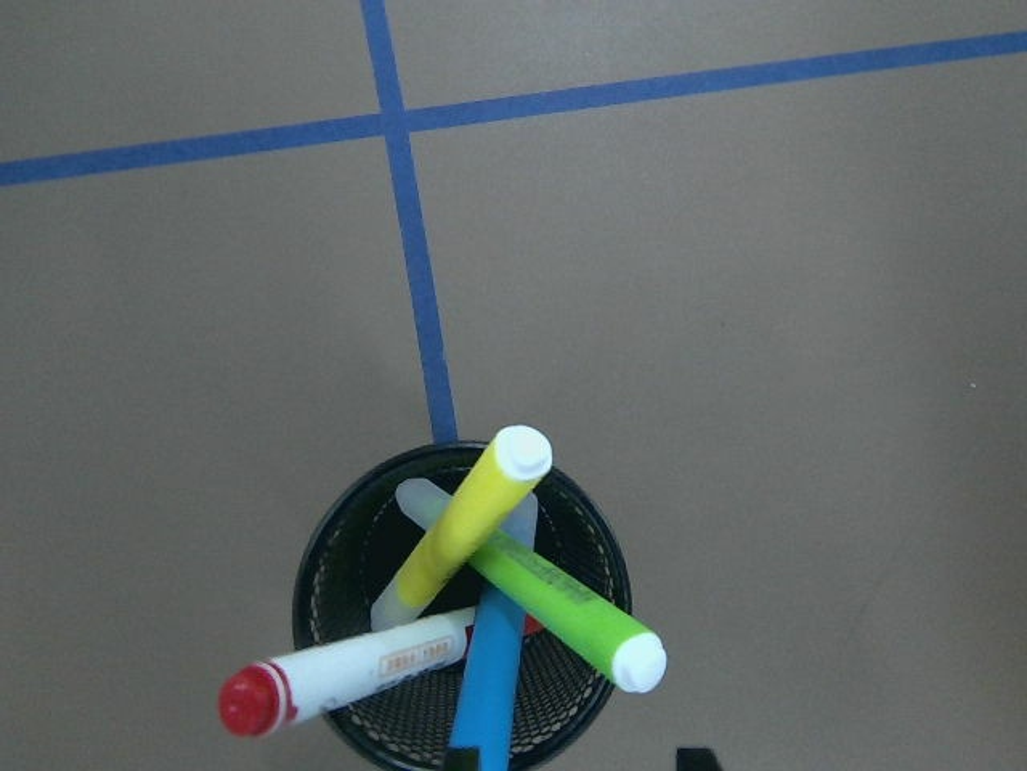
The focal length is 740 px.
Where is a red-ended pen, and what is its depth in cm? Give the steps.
Location: (345, 677)
Edge pixels: (340, 642), (359, 700)
Size in pixels = √((359 - 340)² + (700 - 642)²) = 61 px
Real size ≈ 1.6 cm
Distance from the camera = focal length × real size / size in pixels = 740 × 1.6 / 61 = 19.4 cm
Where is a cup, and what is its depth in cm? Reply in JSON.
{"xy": [329, 599], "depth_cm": 24.6}
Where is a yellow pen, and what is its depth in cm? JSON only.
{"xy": [469, 518], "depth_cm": 20.7}
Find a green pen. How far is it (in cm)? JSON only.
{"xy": [565, 611], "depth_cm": 19.5}
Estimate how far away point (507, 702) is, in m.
0.19
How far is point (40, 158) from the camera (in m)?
0.29
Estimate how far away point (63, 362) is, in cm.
28.1
